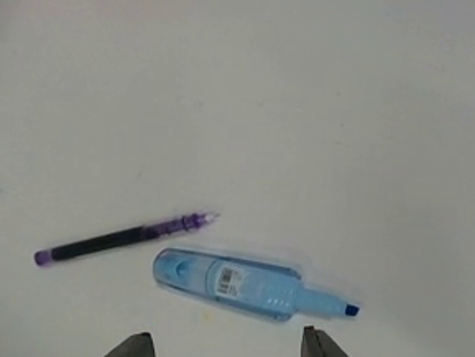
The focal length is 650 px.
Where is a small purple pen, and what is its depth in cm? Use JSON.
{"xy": [189, 222], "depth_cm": 35.7}
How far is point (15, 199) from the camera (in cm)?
41.5
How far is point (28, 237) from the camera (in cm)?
40.5
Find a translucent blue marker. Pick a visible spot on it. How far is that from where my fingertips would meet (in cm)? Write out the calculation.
Where the fingertips would meet: pixel (226, 346), depth ≈ 14.9 cm
Translucent blue marker: pixel (258, 288), depth ≈ 32.9 cm
Forward = object depth - fingertip depth = 32.9 - 14.9 = 18.0 cm
Right of the fingertips ≈ 1.0 cm
Down from the fingertips ≈ -0.6 cm
Total distance = √(forward² + right² + down²) = √(18.0² + 1.0² + (-0.6)²) = 18.0 cm
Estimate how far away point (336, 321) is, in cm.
32.1
